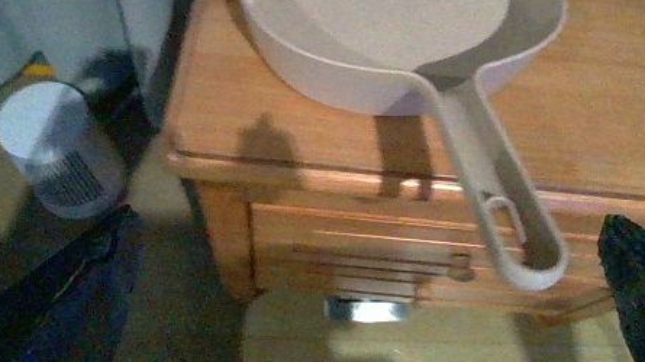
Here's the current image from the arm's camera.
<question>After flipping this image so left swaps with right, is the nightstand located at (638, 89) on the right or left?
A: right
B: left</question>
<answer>B</answer>
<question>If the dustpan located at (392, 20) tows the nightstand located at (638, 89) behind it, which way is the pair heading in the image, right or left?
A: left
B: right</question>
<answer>A</answer>
